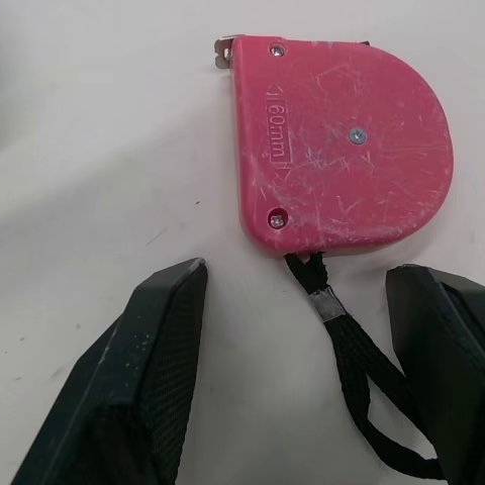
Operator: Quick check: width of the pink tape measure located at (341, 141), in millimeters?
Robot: 55 mm
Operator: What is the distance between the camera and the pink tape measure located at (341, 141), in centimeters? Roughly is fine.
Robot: 10 cm
